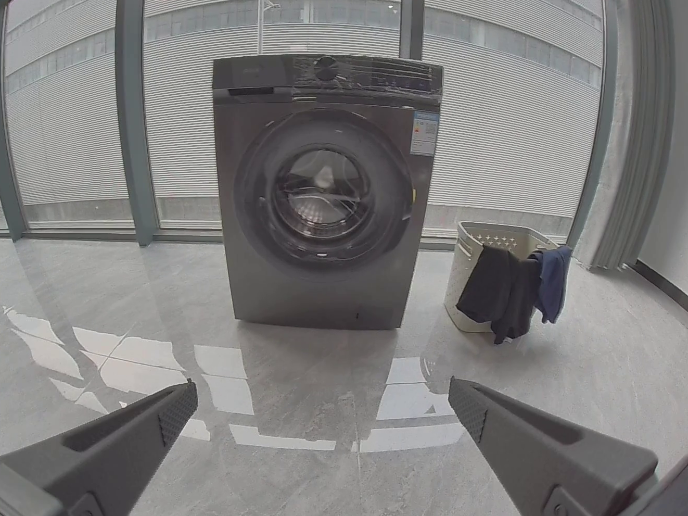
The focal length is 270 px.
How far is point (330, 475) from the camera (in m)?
0.490
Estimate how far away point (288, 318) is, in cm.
91.5
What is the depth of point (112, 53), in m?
1.110
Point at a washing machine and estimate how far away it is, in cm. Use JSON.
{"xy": [326, 142], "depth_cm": 66.3}
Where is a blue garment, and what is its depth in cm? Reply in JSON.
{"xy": [555, 262], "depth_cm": 70.9}
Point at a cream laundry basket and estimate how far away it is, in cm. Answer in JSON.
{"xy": [517, 240], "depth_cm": 97.2}
